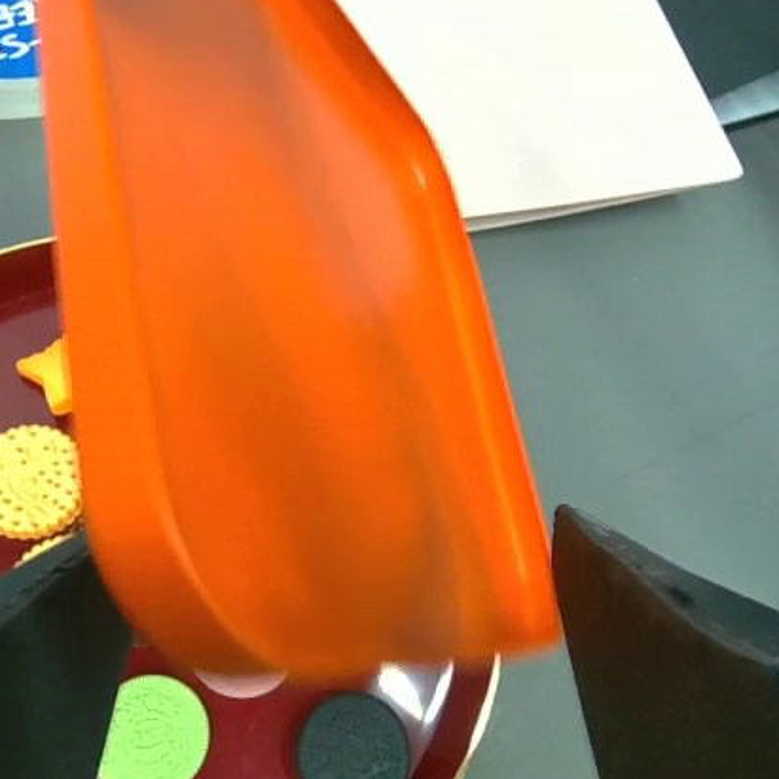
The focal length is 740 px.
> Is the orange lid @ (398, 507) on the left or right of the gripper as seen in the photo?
Right.
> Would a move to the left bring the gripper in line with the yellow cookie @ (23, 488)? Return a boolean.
True
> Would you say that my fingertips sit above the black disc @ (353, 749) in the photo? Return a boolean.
True.
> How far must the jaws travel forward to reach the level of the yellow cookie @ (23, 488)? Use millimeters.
Roughly 94 mm.
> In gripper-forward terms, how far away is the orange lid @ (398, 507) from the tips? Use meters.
Roughly 0.01 m.
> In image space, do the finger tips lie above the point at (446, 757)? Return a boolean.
True.
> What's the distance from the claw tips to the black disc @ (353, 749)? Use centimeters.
Roughly 17 cm.
